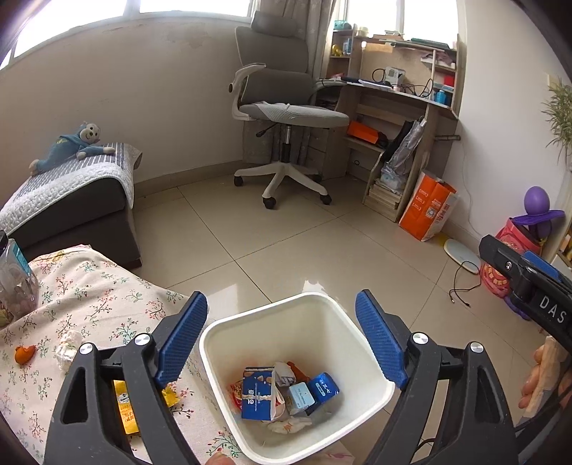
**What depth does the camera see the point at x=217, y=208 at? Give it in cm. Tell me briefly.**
Its depth is about 103.5 cm.

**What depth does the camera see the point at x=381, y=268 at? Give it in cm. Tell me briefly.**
Its depth is about 80.6 cm.

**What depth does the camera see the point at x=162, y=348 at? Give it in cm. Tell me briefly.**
Its depth is about 6.7 cm.

